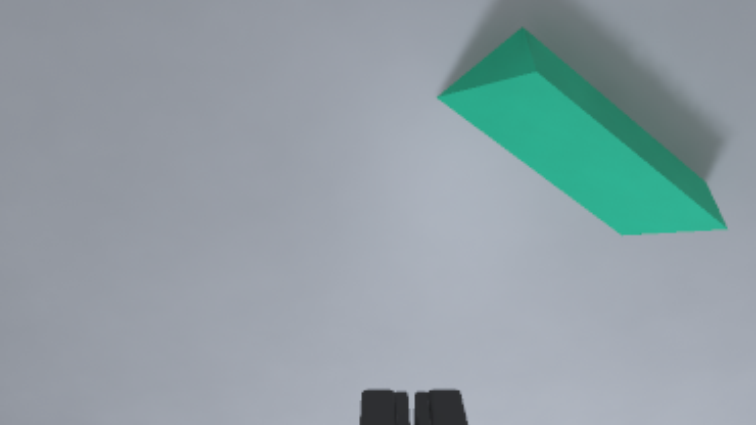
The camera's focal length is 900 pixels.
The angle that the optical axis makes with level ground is 44 degrees.
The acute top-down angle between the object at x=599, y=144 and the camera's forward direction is 43 degrees.
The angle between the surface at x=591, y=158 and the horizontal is 32 degrees.
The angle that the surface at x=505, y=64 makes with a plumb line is 0 degrees.
